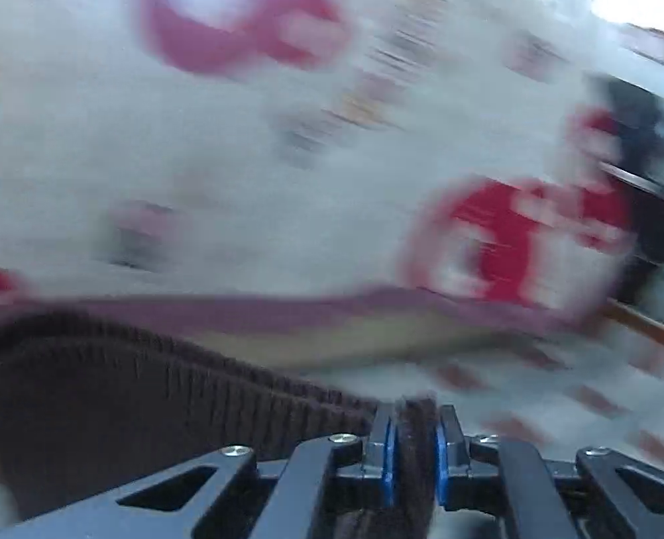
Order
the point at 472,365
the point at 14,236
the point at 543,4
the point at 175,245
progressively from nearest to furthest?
1. the point at 14,236
2. the point at 175,245
3. the point at 543,4
4. the point at 472,365

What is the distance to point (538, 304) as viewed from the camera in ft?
2.13

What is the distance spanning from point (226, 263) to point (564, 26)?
22.49 inches

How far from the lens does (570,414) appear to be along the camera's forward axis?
2.063 feet

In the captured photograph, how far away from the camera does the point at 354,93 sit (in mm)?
504

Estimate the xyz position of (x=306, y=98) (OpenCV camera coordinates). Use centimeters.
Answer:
(-2.9, -17.2, 48.2)

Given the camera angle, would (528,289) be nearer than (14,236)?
No

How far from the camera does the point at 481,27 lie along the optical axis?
0.54m

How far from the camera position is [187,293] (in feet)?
1.65

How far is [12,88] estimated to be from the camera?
34.1 centimetres

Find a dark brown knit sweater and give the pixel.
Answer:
(141, 408)

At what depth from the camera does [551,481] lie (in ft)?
0.25

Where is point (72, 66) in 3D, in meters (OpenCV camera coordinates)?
(-0.231, -0.176, 0.364)

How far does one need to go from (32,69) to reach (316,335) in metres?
0.45

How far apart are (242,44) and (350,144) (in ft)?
0.53

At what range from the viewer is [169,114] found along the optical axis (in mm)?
425

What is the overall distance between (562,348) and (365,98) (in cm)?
58.4

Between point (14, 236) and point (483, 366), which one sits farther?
point (483, 366)
